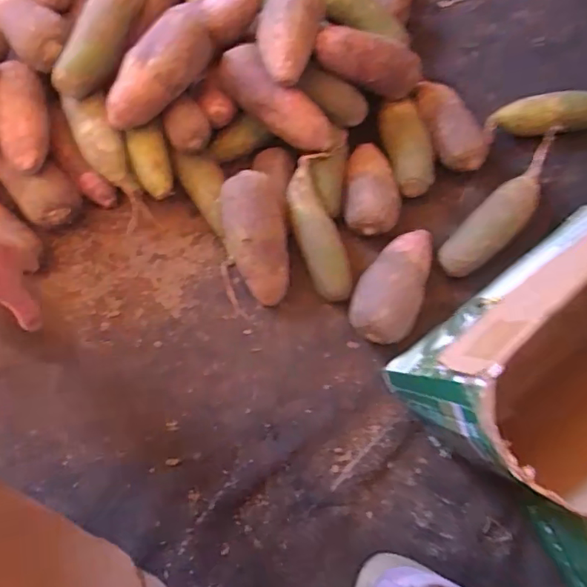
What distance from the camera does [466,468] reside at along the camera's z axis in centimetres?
65.4

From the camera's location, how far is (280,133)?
0.714m

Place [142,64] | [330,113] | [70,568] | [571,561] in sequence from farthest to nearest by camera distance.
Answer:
1. [330,113]
2. [142,64]
3. [571,561]
4. [70,568]

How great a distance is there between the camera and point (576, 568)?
56.3 centimetres

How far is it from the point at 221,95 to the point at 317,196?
177 mm

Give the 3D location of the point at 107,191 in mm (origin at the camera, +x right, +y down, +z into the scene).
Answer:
(-248, -136, 740)

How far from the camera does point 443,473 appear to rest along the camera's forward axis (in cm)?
65.1

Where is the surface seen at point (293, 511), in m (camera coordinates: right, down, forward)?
(0.000, 0.247, 0.629)

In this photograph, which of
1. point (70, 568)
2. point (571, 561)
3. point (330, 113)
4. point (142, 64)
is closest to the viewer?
point (70, 568)

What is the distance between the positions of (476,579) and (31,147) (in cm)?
70.4

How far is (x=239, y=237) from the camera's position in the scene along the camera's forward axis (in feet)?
2.199

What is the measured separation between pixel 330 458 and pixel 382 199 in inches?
12.76

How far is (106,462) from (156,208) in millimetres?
333

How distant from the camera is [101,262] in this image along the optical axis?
2.399ft

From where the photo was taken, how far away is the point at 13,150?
2.156 ft

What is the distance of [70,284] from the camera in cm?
71.4

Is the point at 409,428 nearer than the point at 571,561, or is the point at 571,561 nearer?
the point at 571,561

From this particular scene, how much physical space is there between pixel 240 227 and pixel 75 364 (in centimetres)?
26.1

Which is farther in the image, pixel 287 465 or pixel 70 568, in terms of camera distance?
pixel 287 465

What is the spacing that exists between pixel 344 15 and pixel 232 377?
518 millimetres

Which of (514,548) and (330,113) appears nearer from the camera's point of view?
(514,548)

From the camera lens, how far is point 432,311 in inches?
28.58

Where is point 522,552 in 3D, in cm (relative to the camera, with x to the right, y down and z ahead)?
(25.5, 28.8, 61.8)
